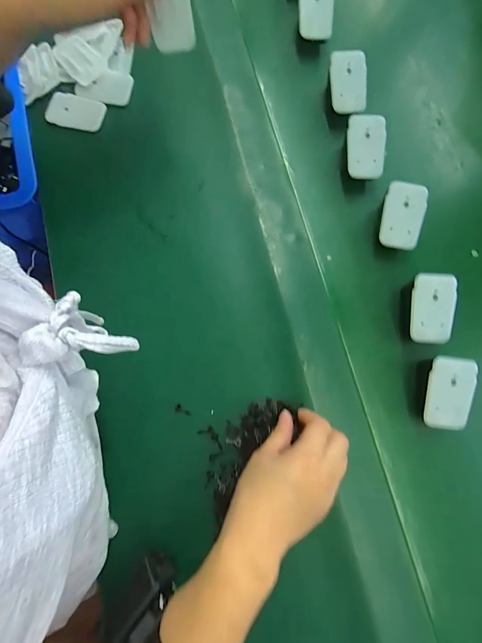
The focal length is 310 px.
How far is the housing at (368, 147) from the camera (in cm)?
36.5
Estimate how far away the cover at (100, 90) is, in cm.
40.0
